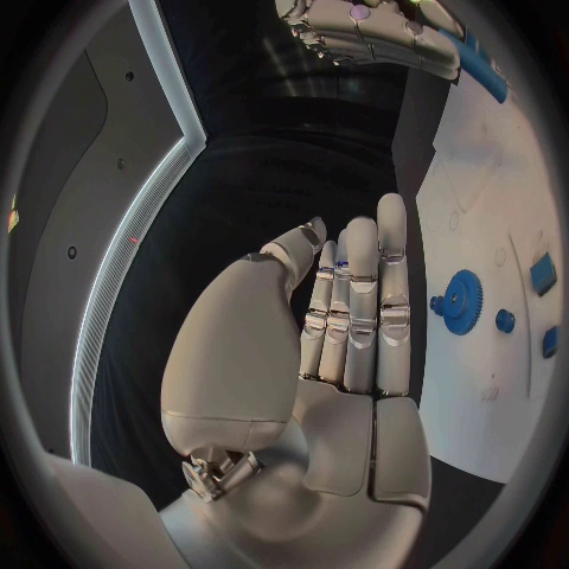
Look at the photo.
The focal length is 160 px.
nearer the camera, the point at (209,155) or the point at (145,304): point at (145,304)
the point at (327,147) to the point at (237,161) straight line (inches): 24
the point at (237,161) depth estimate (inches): 37
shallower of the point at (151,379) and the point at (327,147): point at (151,379)
